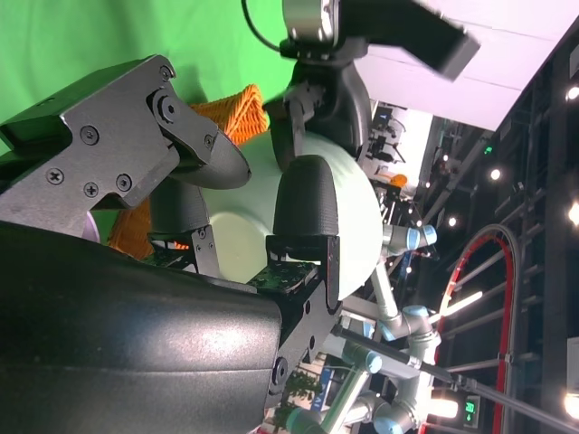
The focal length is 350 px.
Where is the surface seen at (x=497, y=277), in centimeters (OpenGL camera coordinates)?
(270.3, -81.4, -464.3)

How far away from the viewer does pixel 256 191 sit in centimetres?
30.1

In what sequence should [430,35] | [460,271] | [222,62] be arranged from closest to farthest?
1. [430,35]
2. [222,62]
3. [460,271]

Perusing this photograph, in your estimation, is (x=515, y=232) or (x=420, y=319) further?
(x=515, y=232)

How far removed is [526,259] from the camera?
13.166 feet

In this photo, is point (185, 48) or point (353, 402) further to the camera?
point (353, 402)

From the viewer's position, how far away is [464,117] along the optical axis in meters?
2.609

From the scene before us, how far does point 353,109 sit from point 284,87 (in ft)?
1.933

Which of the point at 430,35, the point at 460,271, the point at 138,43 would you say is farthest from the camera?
the point at 460,271

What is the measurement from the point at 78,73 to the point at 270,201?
0.198m

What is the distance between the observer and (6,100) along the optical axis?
0.248 m

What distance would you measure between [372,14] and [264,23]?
412mm

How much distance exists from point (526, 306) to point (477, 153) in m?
2.273

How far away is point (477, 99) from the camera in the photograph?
2.441 meters

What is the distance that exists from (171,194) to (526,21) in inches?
96.74

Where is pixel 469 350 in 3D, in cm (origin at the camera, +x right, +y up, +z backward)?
(240.9, -184.4, -477.4)

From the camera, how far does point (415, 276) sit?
5883 millimetres

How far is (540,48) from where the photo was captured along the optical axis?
2017mm

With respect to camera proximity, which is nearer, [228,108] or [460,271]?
[228,108]

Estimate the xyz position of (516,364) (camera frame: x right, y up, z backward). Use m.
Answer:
(2.330, -1.565, -3.648)

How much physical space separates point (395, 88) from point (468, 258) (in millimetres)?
3476

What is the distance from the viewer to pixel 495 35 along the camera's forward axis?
6.641 feet

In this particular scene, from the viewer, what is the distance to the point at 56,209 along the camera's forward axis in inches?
3.14
